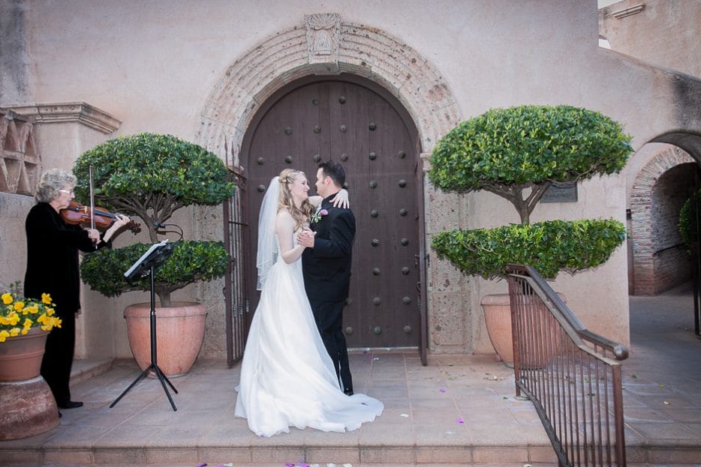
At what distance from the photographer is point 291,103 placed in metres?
6.86

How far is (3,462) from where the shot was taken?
3.75m

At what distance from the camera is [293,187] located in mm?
4320

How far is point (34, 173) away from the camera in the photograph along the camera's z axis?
19.6 feet

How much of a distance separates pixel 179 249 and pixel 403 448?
111 inches

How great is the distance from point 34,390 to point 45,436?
335mm

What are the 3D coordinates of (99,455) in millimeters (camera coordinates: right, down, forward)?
(-1667, 1475, 3742)

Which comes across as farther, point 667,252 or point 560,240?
point 667,252

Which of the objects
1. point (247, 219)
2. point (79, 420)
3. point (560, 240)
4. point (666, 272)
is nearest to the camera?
point (79, 420)

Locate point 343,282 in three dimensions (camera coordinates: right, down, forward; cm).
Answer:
(-6, 39, 445)

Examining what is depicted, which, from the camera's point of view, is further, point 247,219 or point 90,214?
point 247,219

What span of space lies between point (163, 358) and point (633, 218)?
12.3m

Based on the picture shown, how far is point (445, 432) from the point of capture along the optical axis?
378 centimetres

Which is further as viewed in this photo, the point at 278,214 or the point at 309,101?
the point at 309,101

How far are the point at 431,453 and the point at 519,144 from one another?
2.76m

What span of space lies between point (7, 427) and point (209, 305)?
2706 mm

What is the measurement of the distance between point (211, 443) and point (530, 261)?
3.07 m

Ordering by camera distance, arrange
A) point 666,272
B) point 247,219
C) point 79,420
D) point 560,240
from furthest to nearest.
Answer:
point 666,272 → point 247,219 → point 560,240 → point 79,420

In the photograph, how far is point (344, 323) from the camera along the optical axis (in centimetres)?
682

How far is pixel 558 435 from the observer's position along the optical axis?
3.55 m

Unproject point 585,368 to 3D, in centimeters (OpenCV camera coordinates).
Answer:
(226, 130, 551)

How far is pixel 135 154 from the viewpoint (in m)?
5.24

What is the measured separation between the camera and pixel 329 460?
3.63 metres
